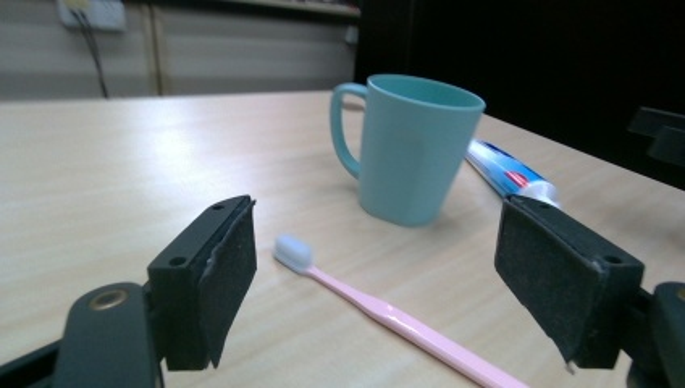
**If a gradient fades the image to black at its top edge, which of the toothpaste tube or the cup would be dimmed more?**
The cup.

**With +z pointing forward from the camera, does the cup have the lesser z coordinate compared with the toothpaste tube?**
Yes.

**The toothpaste tube would vanish from the frame earliest under a pan in which direction, left or right?**
Left.

**If the toothpaste tube were pushed a little toward the right edge of the frame, would it get farther from the centre?**
Yes.

